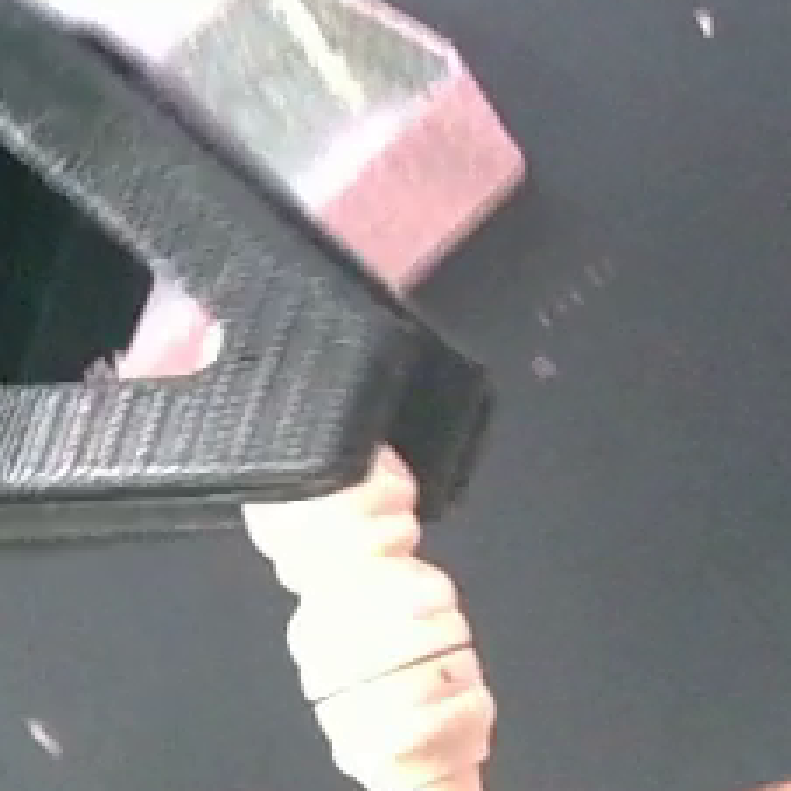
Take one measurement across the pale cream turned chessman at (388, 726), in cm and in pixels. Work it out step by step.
Physical size: about 1.4 cm
Endpoints: (333, 747), (487, 690)
Size in the image = sqrt((487 - 333)^2 + (747 - 690)^2) = 164 px
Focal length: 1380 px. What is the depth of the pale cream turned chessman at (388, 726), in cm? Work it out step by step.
Distance = focal length * physical size / size in the image = 1380 * 1.4 / 164 = 11.8 cm
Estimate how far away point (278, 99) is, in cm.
61.0
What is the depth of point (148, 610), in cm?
45.4
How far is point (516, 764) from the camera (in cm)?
35.1
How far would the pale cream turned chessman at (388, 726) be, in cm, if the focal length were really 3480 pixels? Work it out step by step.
Distance = focal length * physical size / size in the image = 3480 * 1.4 / 164 = 29.7 cm
